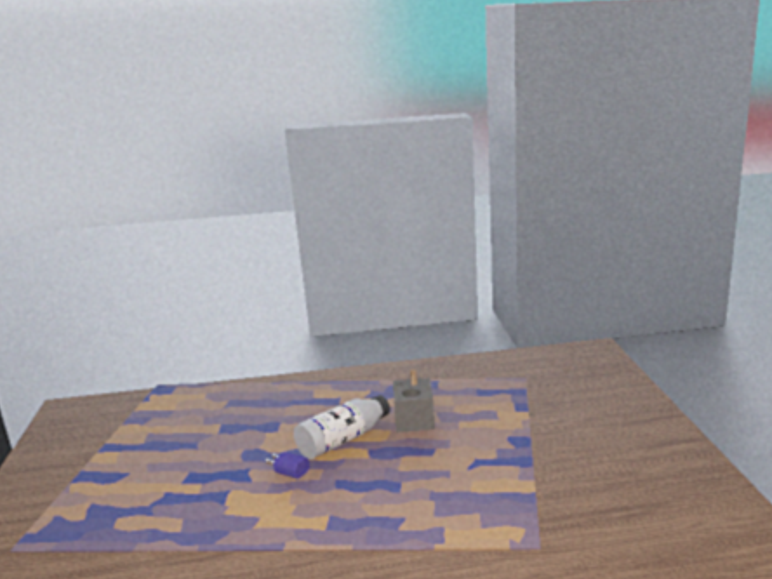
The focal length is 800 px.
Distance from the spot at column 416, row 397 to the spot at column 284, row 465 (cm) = 19.7
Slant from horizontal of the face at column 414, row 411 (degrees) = 90
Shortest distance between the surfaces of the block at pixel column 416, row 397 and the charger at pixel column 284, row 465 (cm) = 13.5
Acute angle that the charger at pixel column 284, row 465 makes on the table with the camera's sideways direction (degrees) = 33
